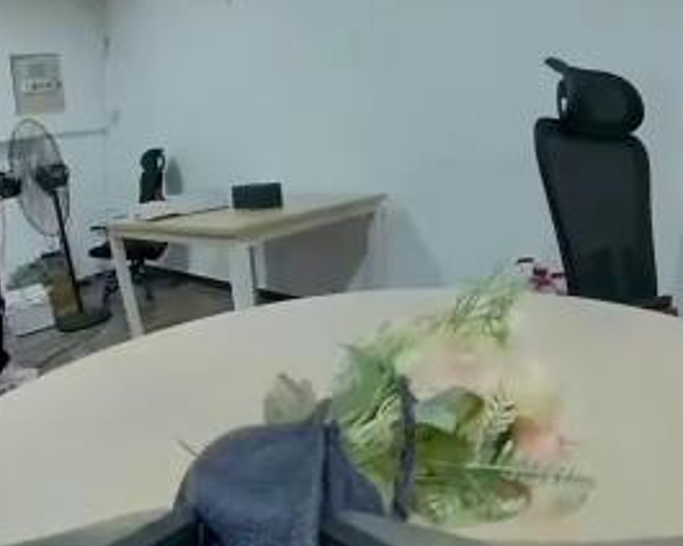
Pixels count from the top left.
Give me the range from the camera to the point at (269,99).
224.1 cm
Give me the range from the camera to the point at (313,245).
232.1 cm
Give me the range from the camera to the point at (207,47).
238.6 cm
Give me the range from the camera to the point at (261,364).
37.3 cm
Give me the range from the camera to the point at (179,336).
43.4 cm
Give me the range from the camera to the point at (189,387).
32.8 cm
